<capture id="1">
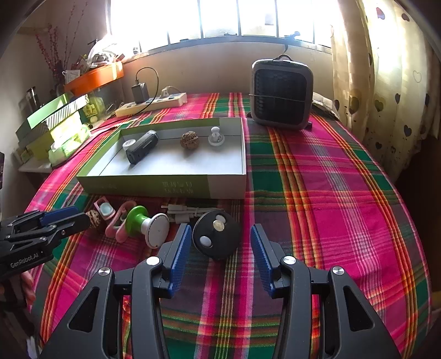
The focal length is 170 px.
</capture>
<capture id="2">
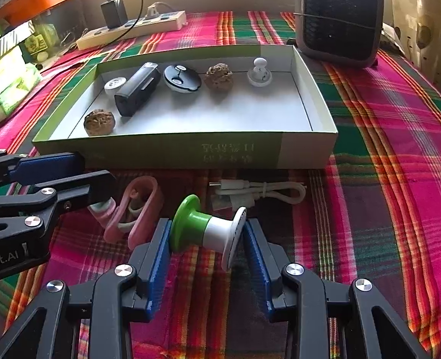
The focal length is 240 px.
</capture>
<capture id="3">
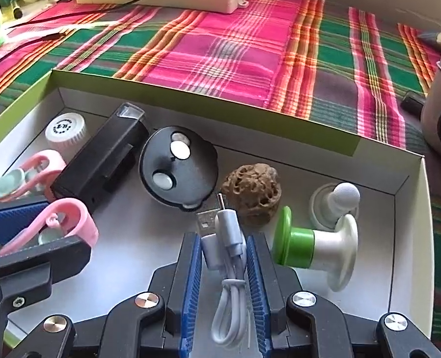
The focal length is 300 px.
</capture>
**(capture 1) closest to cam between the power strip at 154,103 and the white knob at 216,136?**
That's the white knob.

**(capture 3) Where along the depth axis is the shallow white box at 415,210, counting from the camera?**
Estimated at 12.5 cm.

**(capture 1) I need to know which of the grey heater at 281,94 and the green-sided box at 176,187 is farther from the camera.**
The more distant is the grey heater.

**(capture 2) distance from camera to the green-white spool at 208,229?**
Close to 10.8 cm.

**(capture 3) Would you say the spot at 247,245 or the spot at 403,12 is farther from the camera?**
The spot at 403,12 is further away.

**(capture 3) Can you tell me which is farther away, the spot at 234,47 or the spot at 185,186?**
The spot at 234,47.

